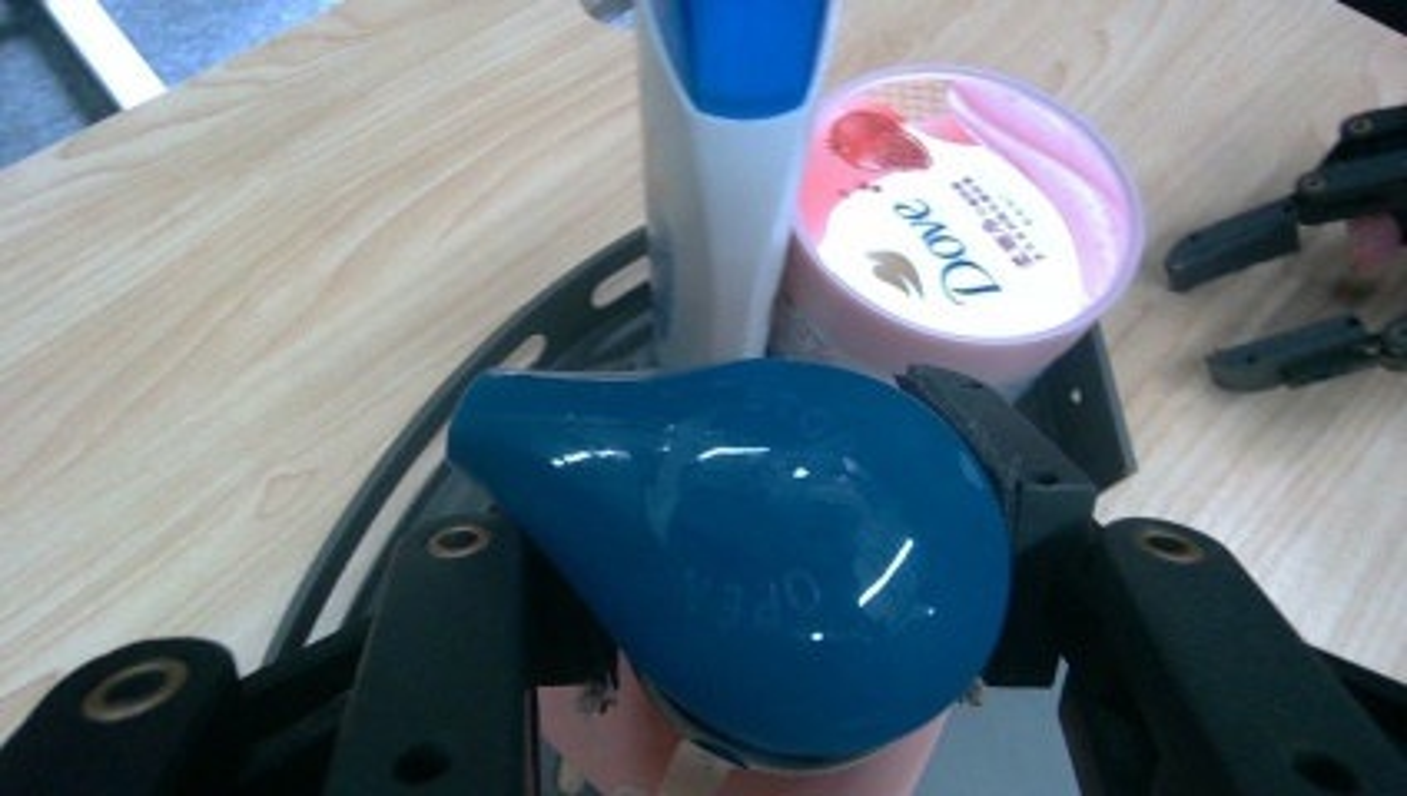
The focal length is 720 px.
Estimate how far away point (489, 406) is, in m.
0.083
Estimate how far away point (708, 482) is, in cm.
7.3
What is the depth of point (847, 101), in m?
0.205
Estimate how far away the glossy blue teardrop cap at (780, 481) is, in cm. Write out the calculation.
Physical span ≈ 4.0 cm
Edge pixels: (611, 634), (887, 386)
Span in pixels = sqrt((887 - 611)^2 + (634 - 386)^2) = 371 px
Depth = focal length * physical span / span in pixels = 720 * 4.0 / 371 = 7.8 cm
